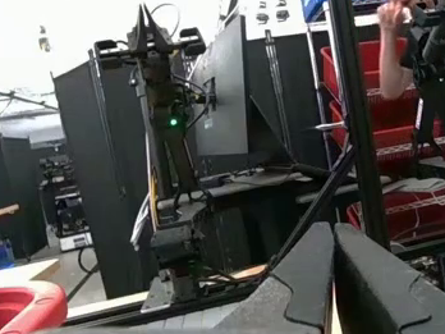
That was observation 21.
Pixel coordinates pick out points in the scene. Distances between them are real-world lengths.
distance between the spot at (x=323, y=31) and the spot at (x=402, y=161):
3.2 ft
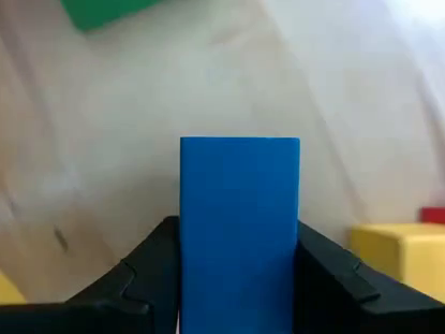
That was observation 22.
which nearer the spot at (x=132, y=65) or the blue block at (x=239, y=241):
the blue block at (x=239, y=241)
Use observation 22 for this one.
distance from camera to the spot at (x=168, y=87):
0.4 ft
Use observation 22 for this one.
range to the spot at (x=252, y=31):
0.4 ft
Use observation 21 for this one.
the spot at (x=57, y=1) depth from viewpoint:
13.4 ft
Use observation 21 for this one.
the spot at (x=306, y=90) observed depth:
8.6 ft
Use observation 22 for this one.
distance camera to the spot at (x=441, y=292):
0.4 ft
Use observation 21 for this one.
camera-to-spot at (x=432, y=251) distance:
2.4 ft
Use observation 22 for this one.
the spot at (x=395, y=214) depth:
0.5 ft
